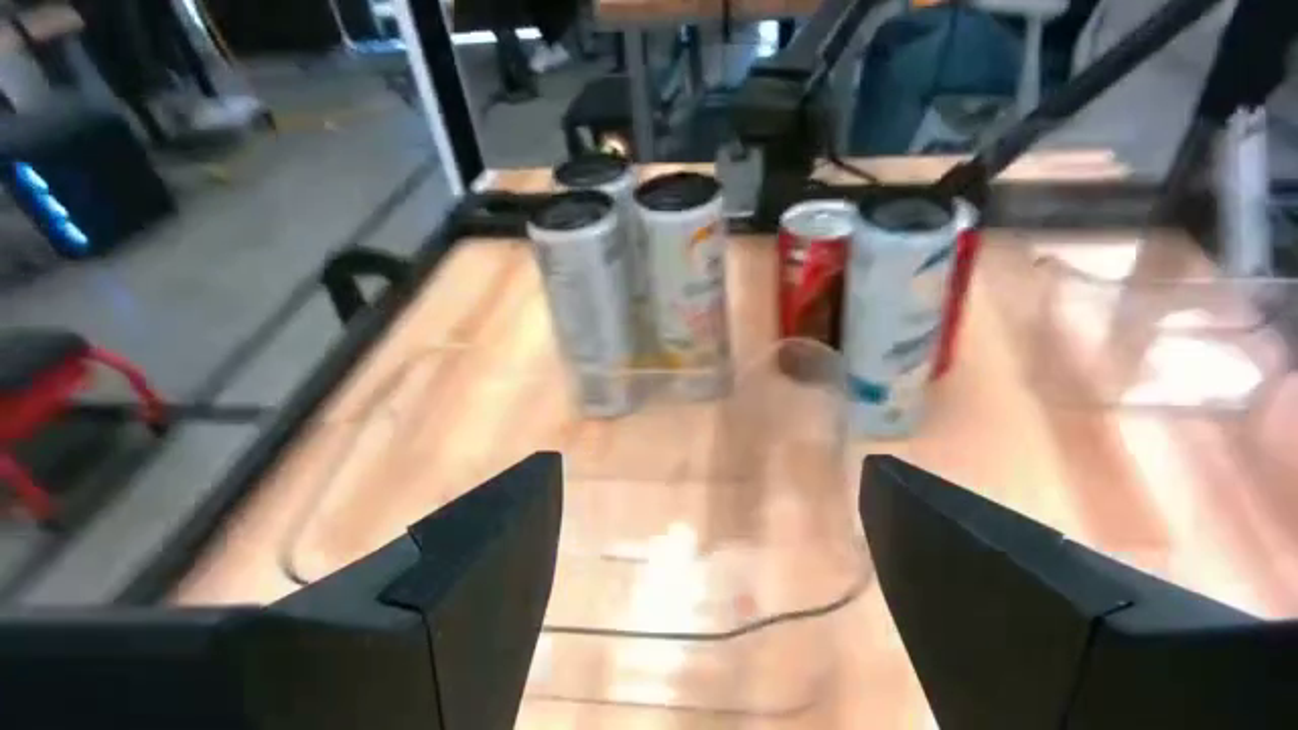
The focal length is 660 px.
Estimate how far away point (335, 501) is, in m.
0.45
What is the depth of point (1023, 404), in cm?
45.3
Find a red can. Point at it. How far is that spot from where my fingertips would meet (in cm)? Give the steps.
Where the fingertips would meet: at (716, 486), depth ≈ 11.0 cm
Red can: at (818, 224), depth ≈ 43.1 cm
Ahead = object depth − fingertip depth = 43.1 − 11.0 = 32.1 cm
Right of the fingertips ≈ 9.7 cm
Down from the fingertips ≈ -11.6 cm
Total distance = √(ahead² + right² + down²) = √(32.1² + 9.7² + (-11.6)²) = 35.5 cm
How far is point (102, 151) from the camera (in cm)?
275.5
